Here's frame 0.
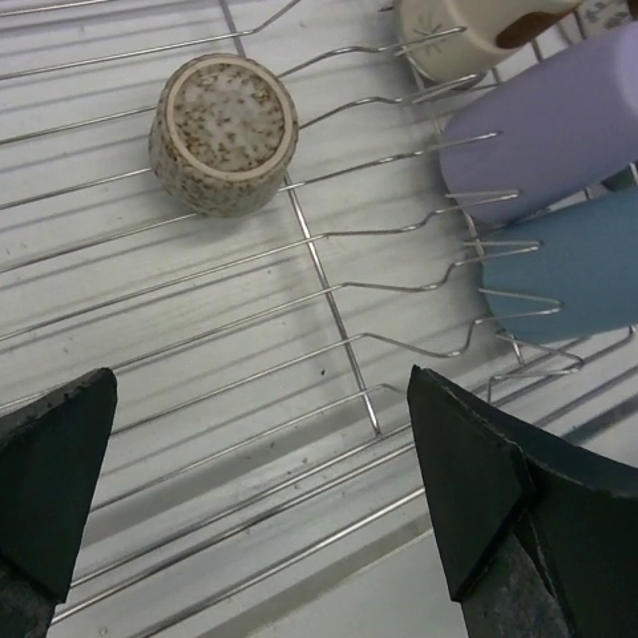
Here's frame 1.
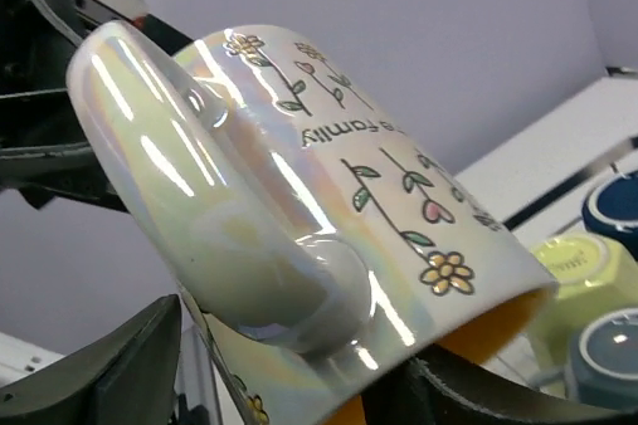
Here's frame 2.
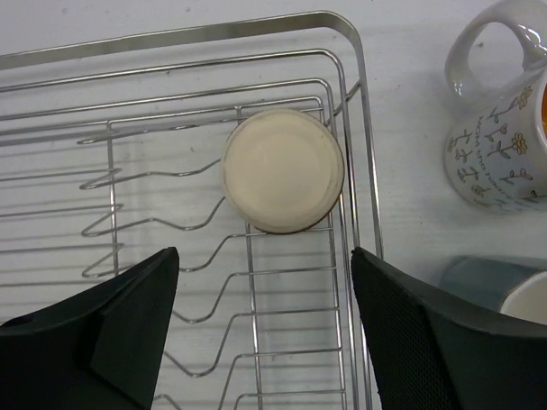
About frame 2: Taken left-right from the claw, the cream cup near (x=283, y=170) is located 1.0 cm right.
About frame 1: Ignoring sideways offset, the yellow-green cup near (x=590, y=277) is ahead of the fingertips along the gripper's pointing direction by 8.3 cm.
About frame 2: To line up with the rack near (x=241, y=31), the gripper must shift left.
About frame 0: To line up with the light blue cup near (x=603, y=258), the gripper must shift right.
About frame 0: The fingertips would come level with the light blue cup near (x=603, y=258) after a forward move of 10.4 cm.
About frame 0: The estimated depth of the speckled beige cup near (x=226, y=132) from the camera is 23.6 cm.
